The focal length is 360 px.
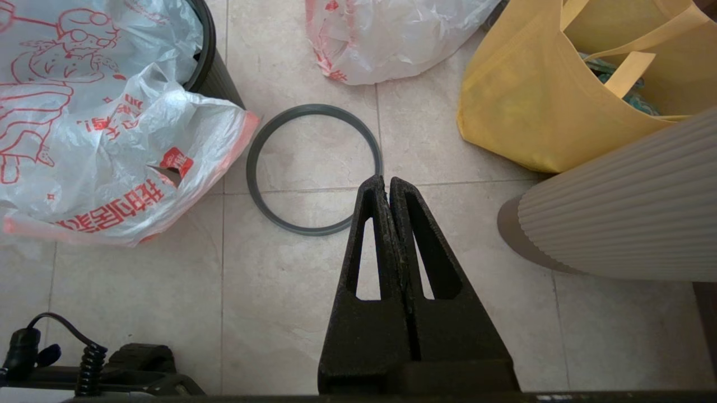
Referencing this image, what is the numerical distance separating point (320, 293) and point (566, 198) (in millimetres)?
415

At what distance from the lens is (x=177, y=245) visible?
0.641 metres

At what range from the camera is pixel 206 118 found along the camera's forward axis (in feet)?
1.465

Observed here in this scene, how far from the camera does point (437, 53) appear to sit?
629mm

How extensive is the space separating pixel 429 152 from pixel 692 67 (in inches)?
15.20

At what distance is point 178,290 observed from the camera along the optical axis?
628 mm

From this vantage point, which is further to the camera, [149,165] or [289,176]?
[289,176]

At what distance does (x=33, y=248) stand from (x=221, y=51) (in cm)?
50.2

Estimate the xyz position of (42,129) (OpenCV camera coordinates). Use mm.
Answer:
(-380, -87, 418)

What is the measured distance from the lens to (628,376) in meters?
0.618

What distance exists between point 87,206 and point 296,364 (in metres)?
0.396

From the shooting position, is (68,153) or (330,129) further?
(330,129)

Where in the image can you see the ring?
(252,168)

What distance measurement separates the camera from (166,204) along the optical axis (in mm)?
452

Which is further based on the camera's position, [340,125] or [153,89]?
[340,125]

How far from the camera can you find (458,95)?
70.3 centimetres

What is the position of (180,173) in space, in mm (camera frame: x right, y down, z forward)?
(-231, -38, 453)

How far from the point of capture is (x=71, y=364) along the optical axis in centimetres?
60.0
